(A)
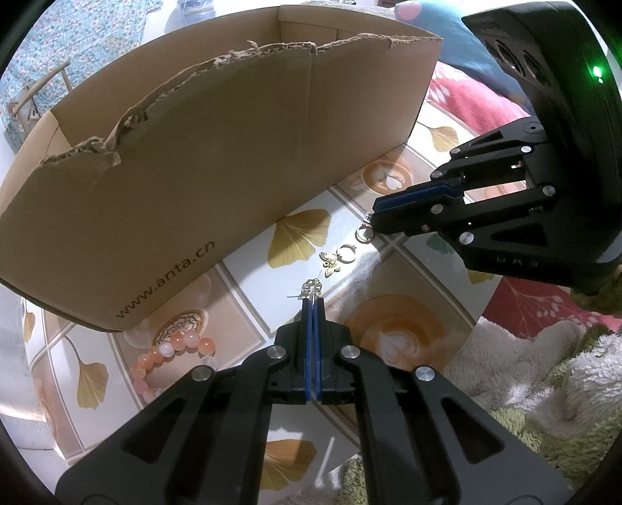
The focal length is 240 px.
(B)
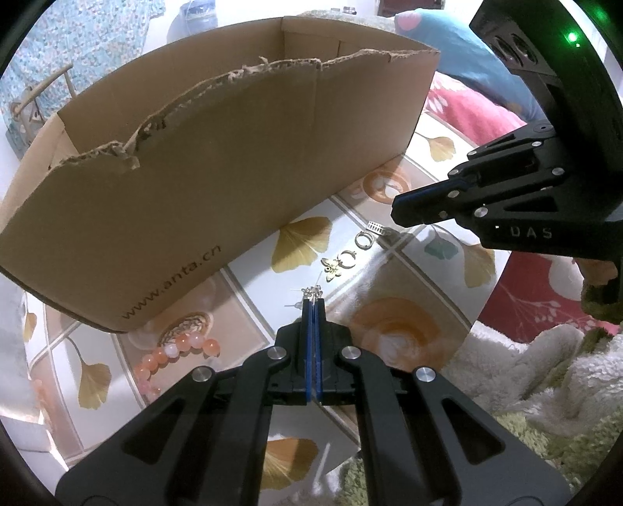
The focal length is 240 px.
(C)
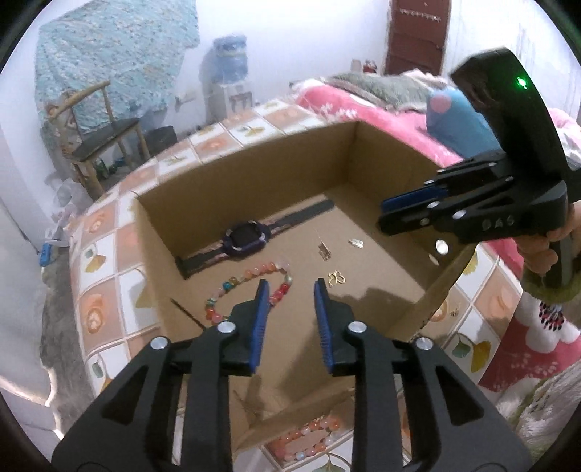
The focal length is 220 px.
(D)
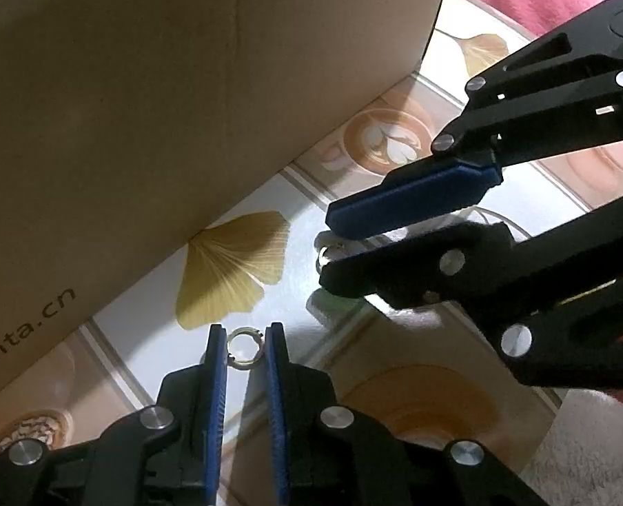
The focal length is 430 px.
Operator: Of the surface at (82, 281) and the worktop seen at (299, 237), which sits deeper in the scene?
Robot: the worktop seen at (299, 237)
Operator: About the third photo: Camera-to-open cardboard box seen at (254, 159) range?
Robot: roughly 23.2 centimetres
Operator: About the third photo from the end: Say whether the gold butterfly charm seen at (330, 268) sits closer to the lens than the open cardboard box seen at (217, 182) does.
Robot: no
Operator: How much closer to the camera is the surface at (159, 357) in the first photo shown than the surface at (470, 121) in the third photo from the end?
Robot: 15.4 centimetres
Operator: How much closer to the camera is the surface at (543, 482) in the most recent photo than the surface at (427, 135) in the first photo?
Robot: 9.6 centimetres
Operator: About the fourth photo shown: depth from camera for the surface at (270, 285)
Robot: roughly 14.1 centimetres
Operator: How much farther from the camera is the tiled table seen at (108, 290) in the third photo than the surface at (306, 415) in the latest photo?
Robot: 13.6 centimetres
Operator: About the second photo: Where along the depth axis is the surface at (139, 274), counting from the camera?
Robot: roughly 9.4 centimetres
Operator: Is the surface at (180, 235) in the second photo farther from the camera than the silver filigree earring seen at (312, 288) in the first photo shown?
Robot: no
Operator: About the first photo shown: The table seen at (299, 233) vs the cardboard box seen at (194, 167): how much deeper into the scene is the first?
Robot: roughly 7.3 centimetres
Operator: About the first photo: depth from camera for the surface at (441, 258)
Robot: roughly 14.7 centimetres
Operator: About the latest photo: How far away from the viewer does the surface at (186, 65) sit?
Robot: roughly 8.5 centimetres
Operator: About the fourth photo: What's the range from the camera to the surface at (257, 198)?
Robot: roughly 15.7 centimetres
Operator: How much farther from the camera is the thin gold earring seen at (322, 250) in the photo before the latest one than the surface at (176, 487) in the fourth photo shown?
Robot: 20.4 centimetres
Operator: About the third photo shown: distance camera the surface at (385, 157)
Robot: roughly 26.8 centimetres
